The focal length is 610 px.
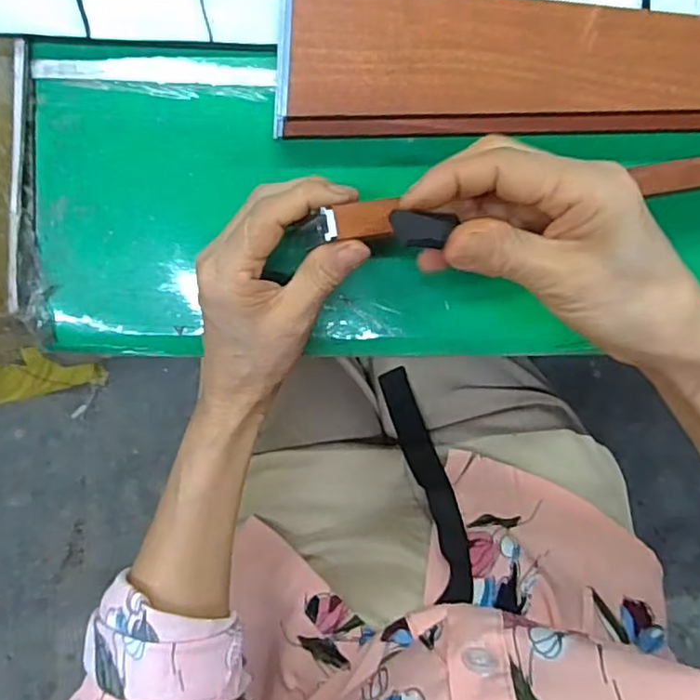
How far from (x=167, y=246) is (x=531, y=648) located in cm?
25.4

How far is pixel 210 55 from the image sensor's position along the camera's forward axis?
1.058 feet

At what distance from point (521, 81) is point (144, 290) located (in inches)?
9.19

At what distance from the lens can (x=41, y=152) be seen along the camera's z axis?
31.7 centimetres

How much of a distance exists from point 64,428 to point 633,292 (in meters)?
0.956

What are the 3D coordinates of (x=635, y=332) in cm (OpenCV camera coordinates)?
(10.4, -0.7, 22.9)

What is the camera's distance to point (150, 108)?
0.321m

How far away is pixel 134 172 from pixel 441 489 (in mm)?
288

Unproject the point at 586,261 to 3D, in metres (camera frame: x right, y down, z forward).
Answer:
(0.085, -0.033, 0.224)

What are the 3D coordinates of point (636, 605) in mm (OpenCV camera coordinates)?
(178, 158, 408)

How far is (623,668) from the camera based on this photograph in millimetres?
216

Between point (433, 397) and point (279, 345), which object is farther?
point (433, 397)

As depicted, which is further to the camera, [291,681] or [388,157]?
[291,681]

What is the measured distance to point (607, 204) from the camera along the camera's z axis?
0.708 feet

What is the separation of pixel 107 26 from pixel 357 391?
34.1 cm

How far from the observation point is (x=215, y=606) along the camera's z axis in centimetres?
31.3

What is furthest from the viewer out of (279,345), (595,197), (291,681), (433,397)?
(433,397)

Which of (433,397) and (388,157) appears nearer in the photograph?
(388,157)

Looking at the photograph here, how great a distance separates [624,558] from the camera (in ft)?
1.378

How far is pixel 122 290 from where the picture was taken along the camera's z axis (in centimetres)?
33.2

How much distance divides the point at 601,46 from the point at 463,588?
312 mm

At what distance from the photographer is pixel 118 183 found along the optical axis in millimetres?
324

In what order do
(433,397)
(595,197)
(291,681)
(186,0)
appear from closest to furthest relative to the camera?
1. (595,197)
2. (186,0)
3. (291,681)
4. (433,397)
